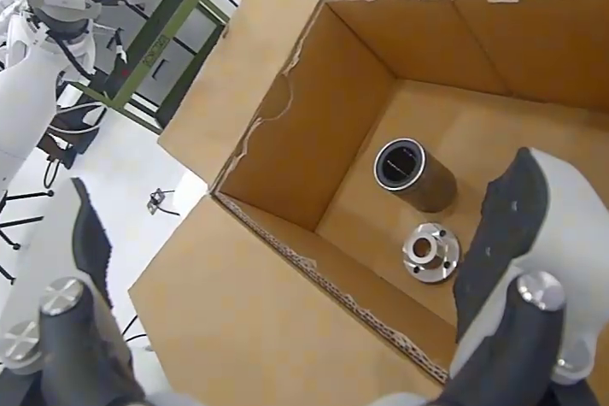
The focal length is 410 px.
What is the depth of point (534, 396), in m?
0.06
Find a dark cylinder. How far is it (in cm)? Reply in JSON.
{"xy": [414, 174], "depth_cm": 35.1}
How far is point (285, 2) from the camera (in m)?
0.45
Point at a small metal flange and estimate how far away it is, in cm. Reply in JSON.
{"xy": [428, 252], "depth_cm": 38.7}
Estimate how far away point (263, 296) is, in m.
0.29
